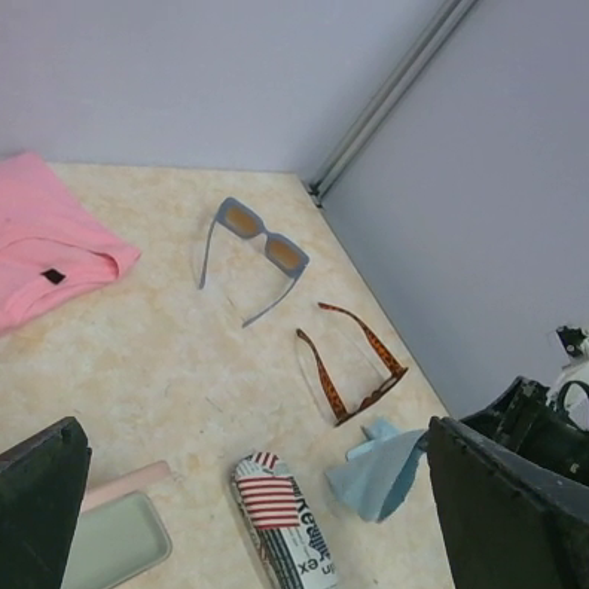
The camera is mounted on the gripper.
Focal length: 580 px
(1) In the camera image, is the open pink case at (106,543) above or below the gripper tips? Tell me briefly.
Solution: The open pink case at (106,543) appears below the gripper tips in the camera image.
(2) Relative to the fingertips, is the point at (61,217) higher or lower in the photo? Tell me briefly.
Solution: The point at (61,217) is higher in the photo.
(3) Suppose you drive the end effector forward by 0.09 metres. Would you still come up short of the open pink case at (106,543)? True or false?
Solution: true
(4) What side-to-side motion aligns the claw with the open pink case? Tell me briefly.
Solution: Something like 0.133 metres left.
